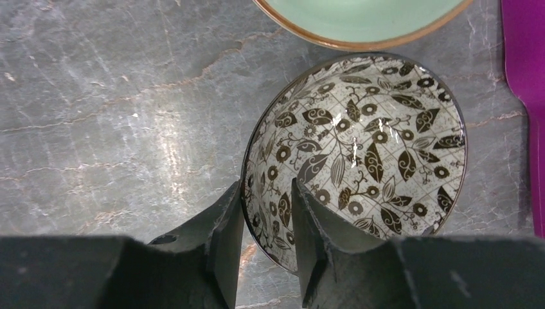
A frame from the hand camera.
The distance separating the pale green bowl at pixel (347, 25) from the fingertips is 8.5 cm.
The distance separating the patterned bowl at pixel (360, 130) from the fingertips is 6.6 cm.
